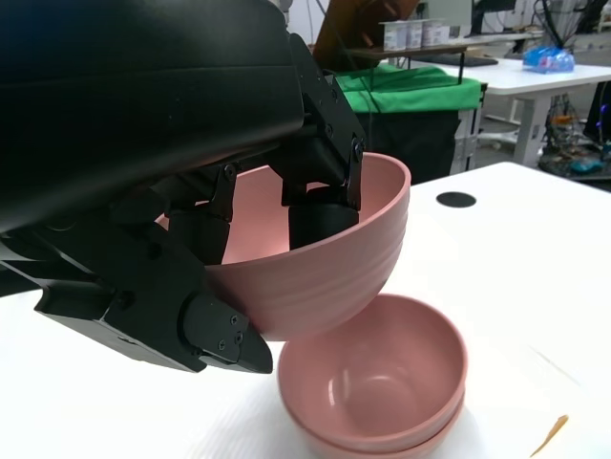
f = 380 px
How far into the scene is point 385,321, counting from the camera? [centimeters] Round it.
Approx. 29 centimeters.
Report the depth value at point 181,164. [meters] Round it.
Approx. 0.07 meters.
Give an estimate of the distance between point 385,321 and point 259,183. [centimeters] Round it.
Approx. 15 centimeters.
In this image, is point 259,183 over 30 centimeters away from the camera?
No.
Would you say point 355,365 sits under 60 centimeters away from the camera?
Yes.
